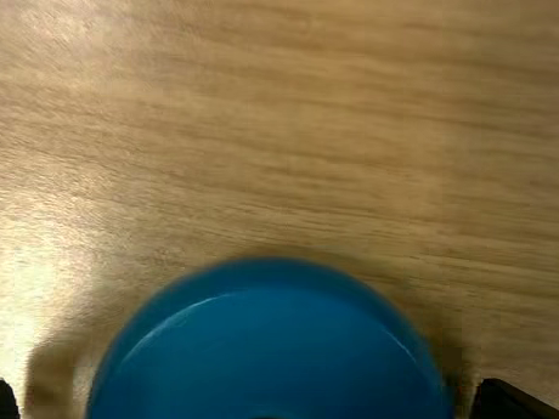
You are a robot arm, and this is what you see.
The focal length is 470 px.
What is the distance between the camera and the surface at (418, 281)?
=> Approx. 3.8 inches.
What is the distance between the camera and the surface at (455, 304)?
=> Approx. 3.8 inches.
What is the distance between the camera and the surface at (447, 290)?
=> Approx. 3.8 inches.
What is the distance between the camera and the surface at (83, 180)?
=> Approx. 3.6 inches.
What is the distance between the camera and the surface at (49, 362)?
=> Approx. 3.7 inches.
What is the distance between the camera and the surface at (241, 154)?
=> Approx. 3.7 inches.
